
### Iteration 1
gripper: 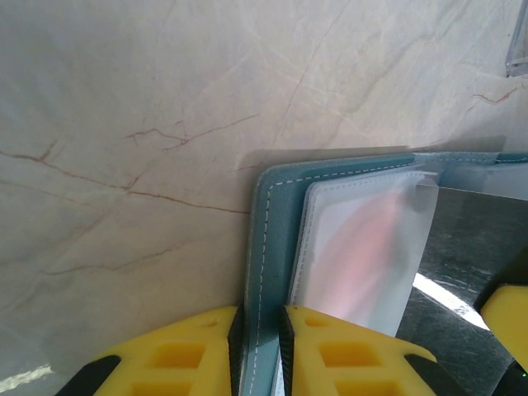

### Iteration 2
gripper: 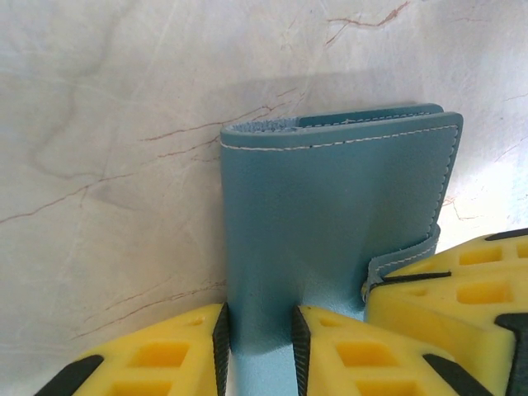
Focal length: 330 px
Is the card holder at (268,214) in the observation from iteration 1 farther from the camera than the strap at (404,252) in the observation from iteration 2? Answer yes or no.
No.
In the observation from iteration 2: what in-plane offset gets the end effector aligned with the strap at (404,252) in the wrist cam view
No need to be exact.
0.04 m to the right, then 0.01 m up.
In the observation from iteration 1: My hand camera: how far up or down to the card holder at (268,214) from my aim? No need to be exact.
0.04 m up.
